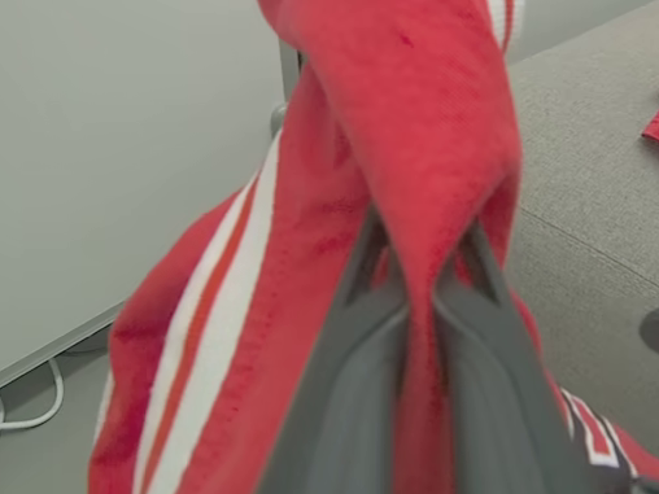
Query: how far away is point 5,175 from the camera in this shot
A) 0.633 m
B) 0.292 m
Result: A
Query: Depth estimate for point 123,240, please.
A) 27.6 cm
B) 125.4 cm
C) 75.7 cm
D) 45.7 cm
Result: C
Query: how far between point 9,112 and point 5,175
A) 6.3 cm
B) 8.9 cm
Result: A
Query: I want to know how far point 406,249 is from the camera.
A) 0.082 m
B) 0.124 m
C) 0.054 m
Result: A
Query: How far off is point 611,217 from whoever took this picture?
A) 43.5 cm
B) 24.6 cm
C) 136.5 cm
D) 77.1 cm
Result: A
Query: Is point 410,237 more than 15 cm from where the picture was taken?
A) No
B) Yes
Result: A
